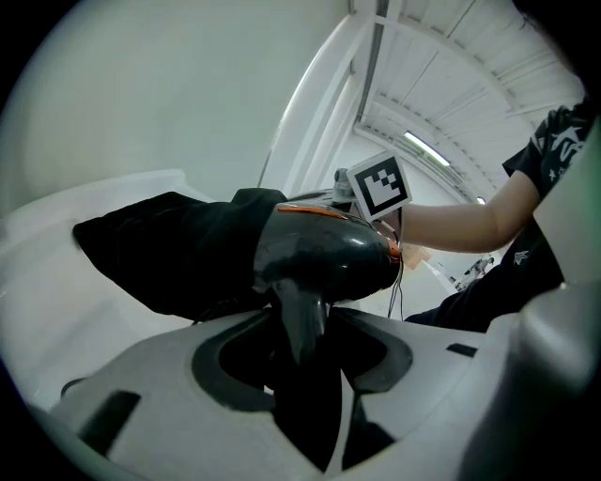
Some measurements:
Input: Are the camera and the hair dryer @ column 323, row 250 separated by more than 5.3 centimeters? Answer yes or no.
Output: Yes
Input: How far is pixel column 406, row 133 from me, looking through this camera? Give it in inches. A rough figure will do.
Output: I'd say 81 inches.
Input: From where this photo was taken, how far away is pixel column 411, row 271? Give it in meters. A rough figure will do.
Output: It's roughly 2.50 meters from the lens.
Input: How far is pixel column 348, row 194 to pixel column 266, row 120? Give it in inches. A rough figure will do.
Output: My estimate is 34 inches.
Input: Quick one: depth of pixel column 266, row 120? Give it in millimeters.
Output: The depth is 675 millimeters.
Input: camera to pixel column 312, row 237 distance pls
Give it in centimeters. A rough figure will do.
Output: Somewhere near 9 centimeters.
